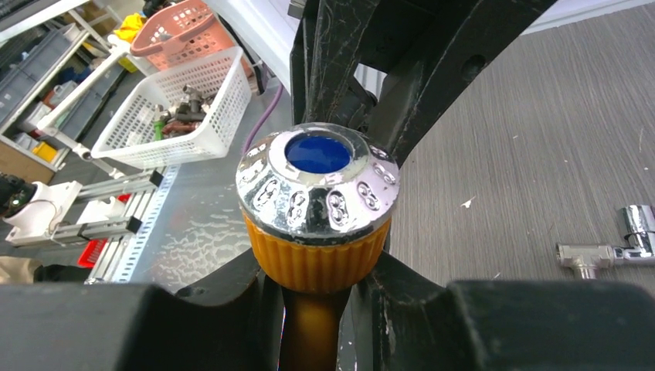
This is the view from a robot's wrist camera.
Laterally, the shiny silver faucet at column 585, row 258 lies away from the gripper tips by twenty-six centimetres right.
Measured along the approach axis, the fingertips are short of the shiny silver faucet at column 585, row 258 by eight centimetres.
From the end effector fingertips to the chrome cap at column 319, row 208 it is eight centimetres.
